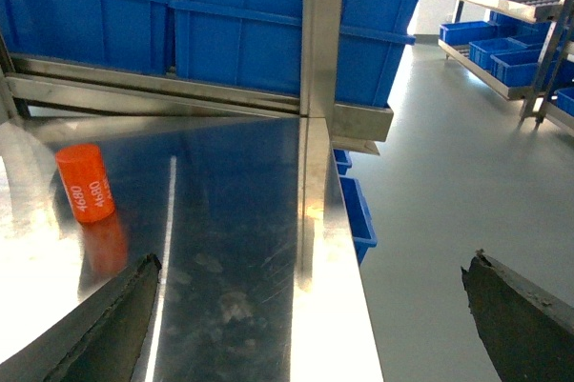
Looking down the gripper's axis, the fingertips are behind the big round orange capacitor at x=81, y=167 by twenty-nine centimetres.
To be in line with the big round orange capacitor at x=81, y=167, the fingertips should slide twenty-three centimetres to the left.
